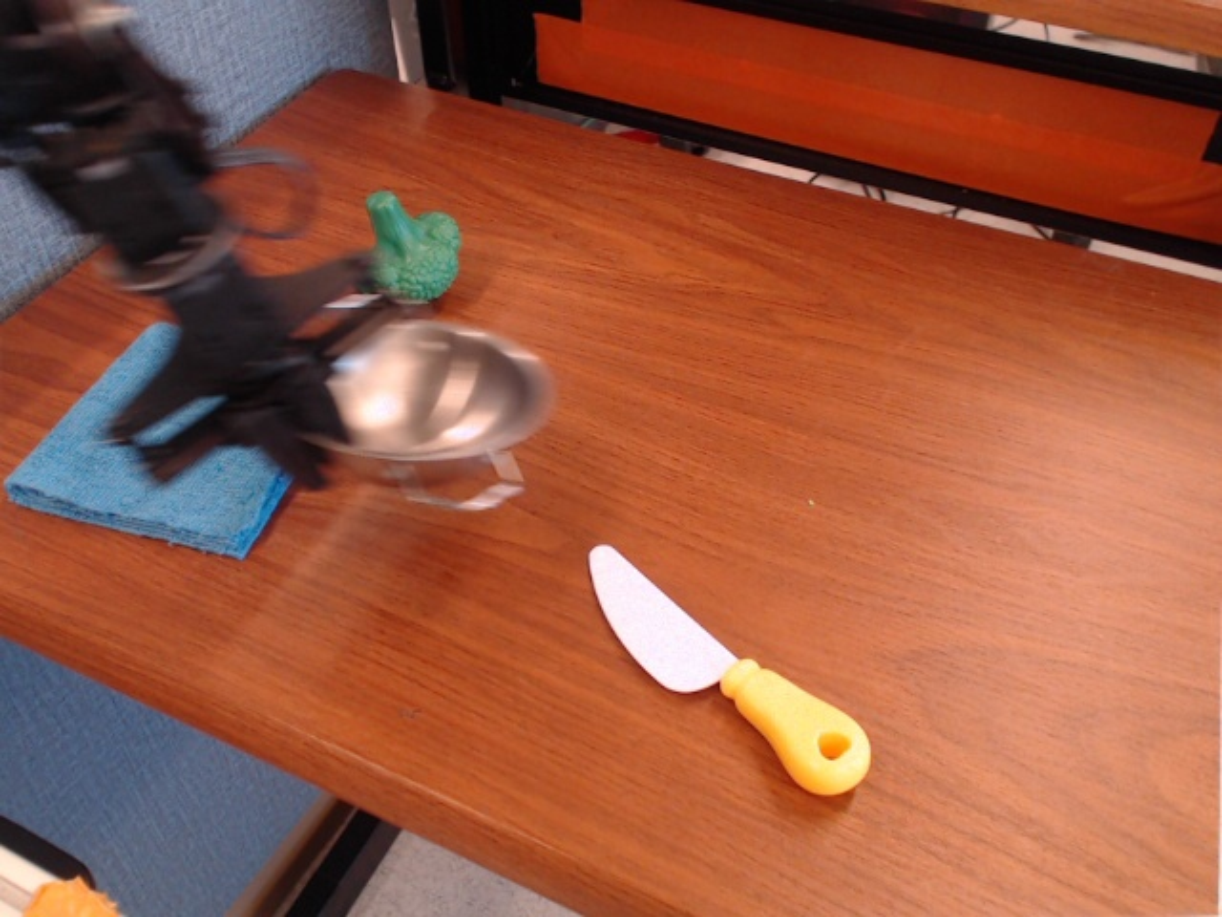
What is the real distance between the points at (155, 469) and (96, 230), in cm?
8.8
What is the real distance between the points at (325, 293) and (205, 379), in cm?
4.7
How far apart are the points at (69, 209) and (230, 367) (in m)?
0.066
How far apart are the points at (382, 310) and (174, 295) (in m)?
0.077
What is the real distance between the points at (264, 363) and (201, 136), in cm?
7.3
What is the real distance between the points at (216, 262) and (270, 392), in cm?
6.5
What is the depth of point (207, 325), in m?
0.354
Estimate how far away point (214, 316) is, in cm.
35.3
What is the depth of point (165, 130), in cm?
31.0
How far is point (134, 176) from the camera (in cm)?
31.3
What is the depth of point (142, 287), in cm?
33.2
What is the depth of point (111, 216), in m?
0.320
